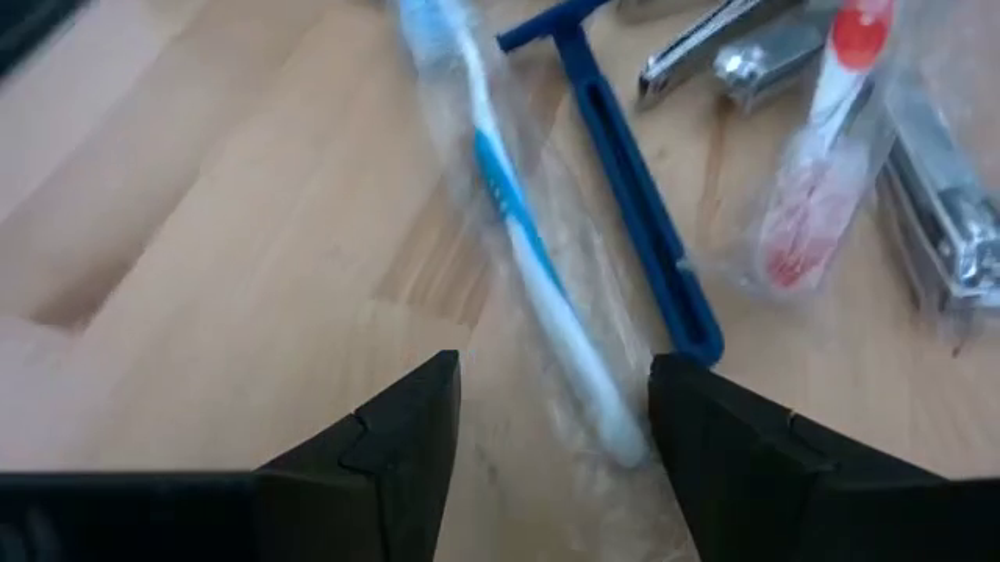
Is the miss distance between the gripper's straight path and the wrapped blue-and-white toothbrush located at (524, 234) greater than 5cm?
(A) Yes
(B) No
(B)

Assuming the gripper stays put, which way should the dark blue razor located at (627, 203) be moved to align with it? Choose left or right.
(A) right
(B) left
(B)

